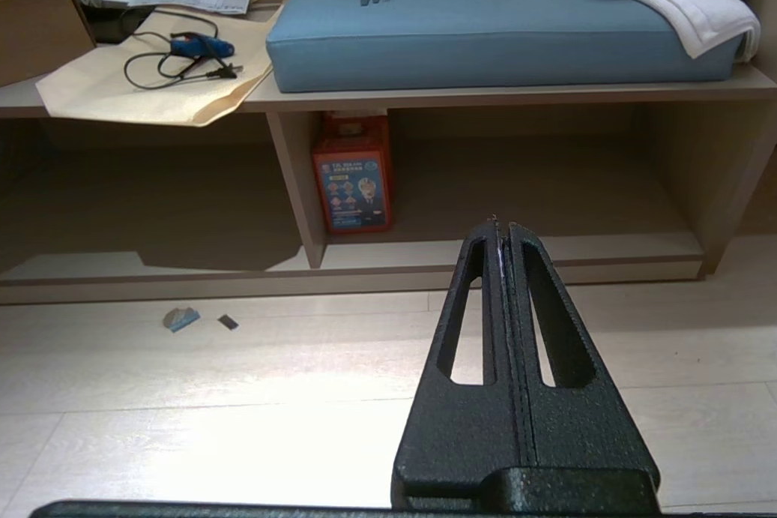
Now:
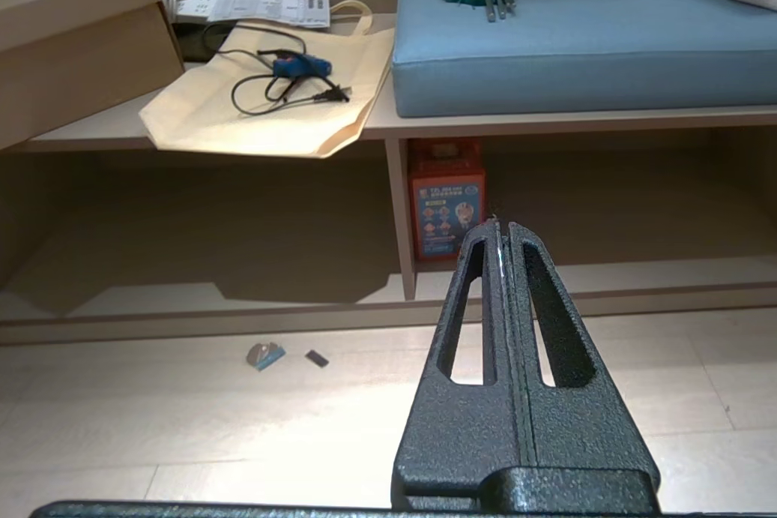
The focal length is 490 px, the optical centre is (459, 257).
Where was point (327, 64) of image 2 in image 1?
[228, 45]
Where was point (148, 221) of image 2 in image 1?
[85, 197]
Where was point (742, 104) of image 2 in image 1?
[598, 82]
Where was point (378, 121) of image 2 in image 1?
[261, 95]
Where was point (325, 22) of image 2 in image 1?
[242, 9]
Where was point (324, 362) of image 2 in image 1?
[234, 325]
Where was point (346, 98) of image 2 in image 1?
[234, 75]
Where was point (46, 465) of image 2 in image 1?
out of view
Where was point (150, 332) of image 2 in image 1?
[75, 297]
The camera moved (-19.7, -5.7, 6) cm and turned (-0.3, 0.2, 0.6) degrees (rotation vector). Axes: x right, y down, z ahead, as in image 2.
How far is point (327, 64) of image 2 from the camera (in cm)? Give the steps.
In image 1: (228, 45)
Lens distortion: small
Corrected for the turn = (228, 45) rotated by (0.3, -0.2, -0.6) degrees = (223, 44)
Shift in x = 223 − 327 = -104 px
Pixels from centre = 223 − 459 = -236 px
Depth = (focal length × move right − pixels from centre × move ahead) ÷ shift = (490 × (-19.7) − (-236) × 6) ÷ (-104) = (-9653 − (-1416)) ÷ (-104) = -8237 ÷ (-104) = 79.2 cm
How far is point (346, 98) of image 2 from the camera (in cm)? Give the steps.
In image 1: (234, 75)
Lens distortion: small
Corrected for the turn = (234, 75) rotated by (0.3, -0.2, -0.6) degrees = (230, 74)
Shift in x = 230 − 346 = -116 px
Pixels from centre = 230 − 459 = -229 px
Depth = (focal length × move right − pixels from centre × move ahead) ÷ shift = (490 × (-19.7) − (-229) × 6) ÷ (-116) = (-9653 − (-1374)) ÷ (-116) = -8279 ÷ (-116) = 71.4 cm
